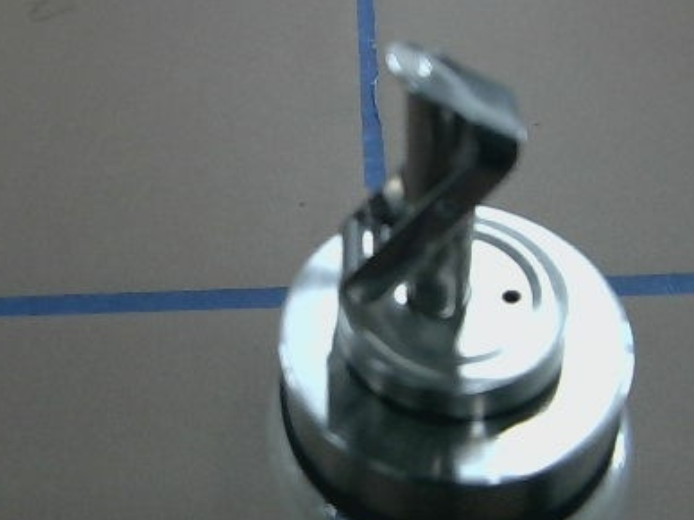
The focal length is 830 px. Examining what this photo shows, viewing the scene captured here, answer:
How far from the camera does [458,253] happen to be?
0.108m

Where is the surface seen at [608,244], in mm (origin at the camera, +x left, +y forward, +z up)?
(-110, 352, 7)

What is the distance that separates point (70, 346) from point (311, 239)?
0.351 ft

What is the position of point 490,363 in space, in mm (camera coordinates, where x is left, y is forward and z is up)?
(-19, 110, -13)

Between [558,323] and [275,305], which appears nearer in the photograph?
[558,323]

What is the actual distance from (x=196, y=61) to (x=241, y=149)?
3.13 inches

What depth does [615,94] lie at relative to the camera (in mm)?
417

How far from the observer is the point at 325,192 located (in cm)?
37.6

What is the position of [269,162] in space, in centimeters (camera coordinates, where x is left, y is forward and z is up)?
(3.7, 39.0, 4.6)

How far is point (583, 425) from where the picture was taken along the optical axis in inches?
4.41

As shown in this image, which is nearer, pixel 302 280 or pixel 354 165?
pixel 302 280

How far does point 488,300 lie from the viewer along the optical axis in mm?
116

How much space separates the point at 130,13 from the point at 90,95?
0.078 meters

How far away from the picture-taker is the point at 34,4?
1.595ft

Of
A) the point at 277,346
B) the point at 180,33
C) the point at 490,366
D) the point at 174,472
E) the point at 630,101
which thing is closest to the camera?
the point at 490,366

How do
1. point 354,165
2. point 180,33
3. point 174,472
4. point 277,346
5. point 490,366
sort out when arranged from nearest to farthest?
point 490,366 → point 174,472 → point 277,346 → point 354,165 → point 180,33

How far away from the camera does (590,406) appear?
0.114 m

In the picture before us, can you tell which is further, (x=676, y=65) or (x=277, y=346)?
(x=676, y=65)

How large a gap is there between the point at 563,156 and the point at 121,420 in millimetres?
228

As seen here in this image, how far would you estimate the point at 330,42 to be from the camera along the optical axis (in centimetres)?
45.4

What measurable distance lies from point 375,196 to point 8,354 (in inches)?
9.93

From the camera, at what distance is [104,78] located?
1.432 feet
